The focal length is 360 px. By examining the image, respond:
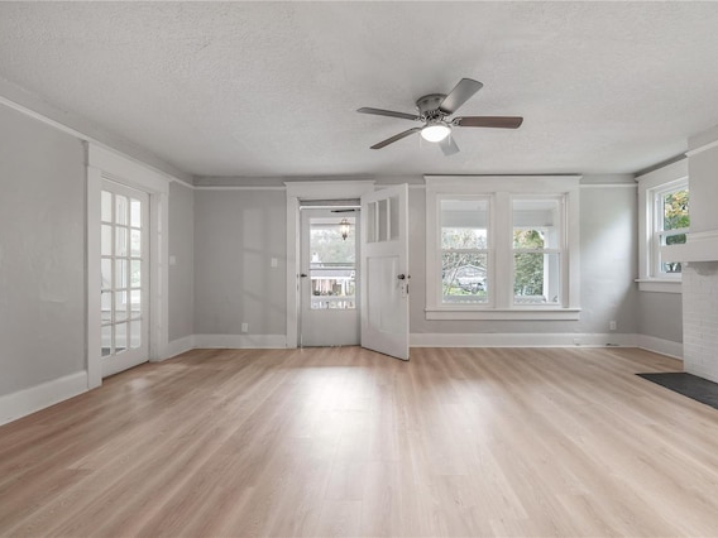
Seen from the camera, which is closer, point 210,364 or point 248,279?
point 210,364

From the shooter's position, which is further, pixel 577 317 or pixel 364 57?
pixel 577 317

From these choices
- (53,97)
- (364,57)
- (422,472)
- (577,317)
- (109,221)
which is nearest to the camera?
(422,472)

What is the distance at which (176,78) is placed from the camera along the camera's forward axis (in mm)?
2490

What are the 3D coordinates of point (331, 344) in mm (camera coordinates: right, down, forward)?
(-369, 1049, 5075)

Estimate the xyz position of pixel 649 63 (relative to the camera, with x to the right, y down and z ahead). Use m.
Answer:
(1.84, -1.30, 2.23)

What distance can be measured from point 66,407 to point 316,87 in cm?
302

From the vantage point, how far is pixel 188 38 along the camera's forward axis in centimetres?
206

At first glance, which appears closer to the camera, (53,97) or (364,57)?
(364,57)

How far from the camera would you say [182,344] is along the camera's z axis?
475cm

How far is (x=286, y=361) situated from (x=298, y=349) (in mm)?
660

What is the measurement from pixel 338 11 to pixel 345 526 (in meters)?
2.34

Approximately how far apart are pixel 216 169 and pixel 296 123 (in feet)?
6.50

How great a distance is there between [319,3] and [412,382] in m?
2.93

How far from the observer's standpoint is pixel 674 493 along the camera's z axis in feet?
5.31

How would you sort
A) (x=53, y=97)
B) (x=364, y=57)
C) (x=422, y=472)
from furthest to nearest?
1. (x=53, y=97)
2. (x=364, y=57)
3. (x=422, y=472)

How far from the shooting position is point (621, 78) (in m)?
2.41

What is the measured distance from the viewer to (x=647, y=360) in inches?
158

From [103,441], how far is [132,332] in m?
2.02

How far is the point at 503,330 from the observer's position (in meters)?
4.88

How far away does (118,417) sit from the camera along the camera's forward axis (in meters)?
2.62

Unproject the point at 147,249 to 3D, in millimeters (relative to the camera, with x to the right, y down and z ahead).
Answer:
(-2429, -225, 4272)

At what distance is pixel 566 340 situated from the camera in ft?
15.8
